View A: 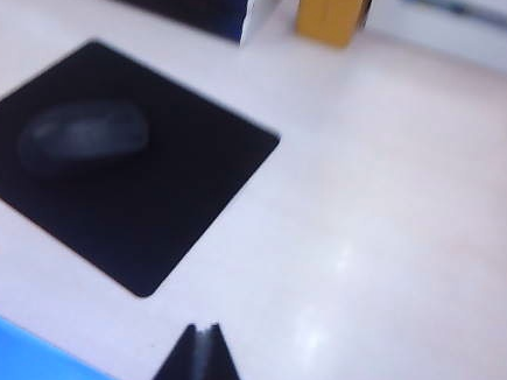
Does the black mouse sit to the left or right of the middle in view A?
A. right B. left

B. left

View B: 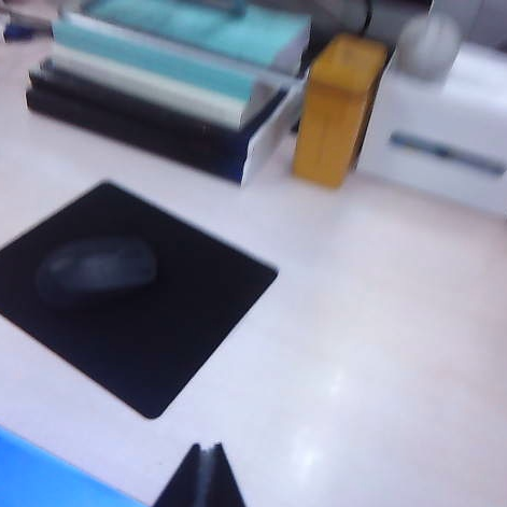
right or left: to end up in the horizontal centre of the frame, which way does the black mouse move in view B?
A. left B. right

B. right

